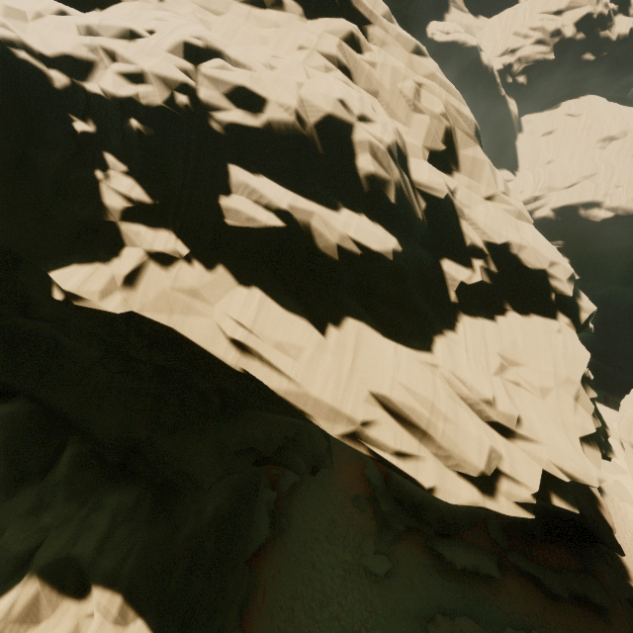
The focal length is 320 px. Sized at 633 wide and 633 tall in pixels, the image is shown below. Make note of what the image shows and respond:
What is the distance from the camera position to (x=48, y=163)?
9.41 meters

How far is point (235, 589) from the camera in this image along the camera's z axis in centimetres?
1302

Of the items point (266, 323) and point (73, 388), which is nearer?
point (266, 323)

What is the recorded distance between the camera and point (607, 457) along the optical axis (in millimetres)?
12859

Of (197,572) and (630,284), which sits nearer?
(197,572)

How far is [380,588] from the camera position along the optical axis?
18.2m

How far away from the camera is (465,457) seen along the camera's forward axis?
29.3 ft

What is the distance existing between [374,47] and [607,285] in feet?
191

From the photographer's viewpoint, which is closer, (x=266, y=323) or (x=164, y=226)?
(x=266, y=323)

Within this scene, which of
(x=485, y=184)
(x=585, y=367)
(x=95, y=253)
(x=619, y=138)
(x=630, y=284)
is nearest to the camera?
(x=95, y=253)

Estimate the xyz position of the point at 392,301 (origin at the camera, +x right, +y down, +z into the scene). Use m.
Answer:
(2.60, -0.53, 10.88)

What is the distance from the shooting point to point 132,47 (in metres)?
9.19

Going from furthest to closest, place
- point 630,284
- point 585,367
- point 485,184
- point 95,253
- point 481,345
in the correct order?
point 630,284, point 485,184, point 585,367, point 481,345, point 95,253

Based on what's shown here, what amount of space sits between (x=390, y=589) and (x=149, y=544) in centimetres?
1479

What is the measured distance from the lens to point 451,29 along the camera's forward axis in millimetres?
47469

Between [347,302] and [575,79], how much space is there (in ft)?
236

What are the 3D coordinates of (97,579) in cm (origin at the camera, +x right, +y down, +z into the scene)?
(-651, 780, 941)

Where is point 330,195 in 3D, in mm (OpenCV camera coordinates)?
(451, -3813, 9961)

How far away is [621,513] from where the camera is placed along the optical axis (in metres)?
28.7

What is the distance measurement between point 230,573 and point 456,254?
15.9 metres

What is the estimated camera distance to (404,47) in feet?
46.0

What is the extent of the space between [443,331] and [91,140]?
12.9m

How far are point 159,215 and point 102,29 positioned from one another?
17.6ft
